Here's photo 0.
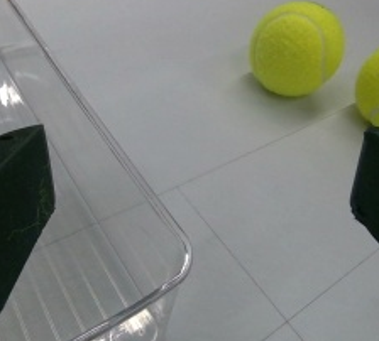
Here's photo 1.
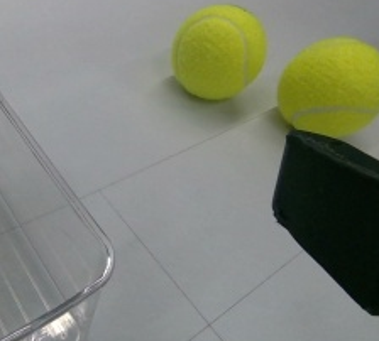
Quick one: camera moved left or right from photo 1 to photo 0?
left

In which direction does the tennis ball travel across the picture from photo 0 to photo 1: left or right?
left

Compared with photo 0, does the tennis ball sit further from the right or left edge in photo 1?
right

